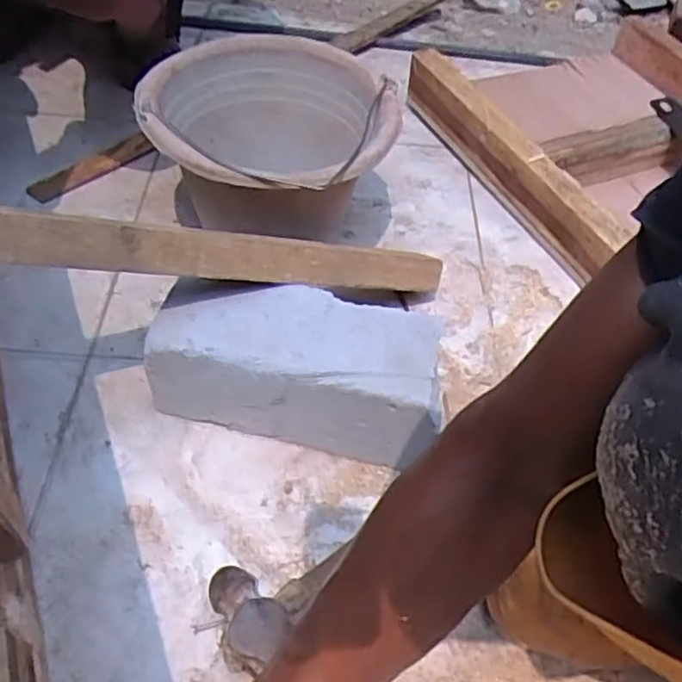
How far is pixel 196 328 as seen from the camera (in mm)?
551

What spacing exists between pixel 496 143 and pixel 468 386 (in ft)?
1.120

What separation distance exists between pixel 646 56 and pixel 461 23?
0.306 meters

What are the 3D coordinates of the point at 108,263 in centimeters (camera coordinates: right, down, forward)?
(-16.7, -5.6, 48.6)

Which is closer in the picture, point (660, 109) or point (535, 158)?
point (535, 158)

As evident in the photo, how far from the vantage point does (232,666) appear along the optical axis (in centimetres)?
46.2

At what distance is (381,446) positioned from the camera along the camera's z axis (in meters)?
0.572

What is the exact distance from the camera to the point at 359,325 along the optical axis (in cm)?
56.9

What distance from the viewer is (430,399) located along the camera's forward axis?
52.7cm

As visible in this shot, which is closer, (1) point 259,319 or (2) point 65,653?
(2) point 65,653

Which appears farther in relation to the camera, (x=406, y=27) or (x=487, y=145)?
(x=406, y=27)

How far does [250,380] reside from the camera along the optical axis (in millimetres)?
548

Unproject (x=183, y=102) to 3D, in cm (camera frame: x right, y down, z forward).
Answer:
(-17.2, -26.0, 74.0)

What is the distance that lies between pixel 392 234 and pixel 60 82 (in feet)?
1.832

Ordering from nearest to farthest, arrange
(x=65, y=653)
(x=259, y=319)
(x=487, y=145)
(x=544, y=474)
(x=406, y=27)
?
1. (x=544, y=474)
2. (x=65, y=653)
3. (x=259, y=319)
4. (x=487, y=145)
5. (x=406, y=27)

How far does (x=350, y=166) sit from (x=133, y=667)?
0.436m

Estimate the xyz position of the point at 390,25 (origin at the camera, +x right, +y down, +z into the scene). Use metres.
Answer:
(0.079, -0.503, 1.079)

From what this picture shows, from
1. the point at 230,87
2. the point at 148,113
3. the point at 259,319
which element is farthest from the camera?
the point at 230,87

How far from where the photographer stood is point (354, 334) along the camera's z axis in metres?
0.559

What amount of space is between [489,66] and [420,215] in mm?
381

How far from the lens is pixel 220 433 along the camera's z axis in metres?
0.597

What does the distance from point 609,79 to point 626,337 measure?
98.6cm

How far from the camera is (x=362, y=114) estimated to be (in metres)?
0.746
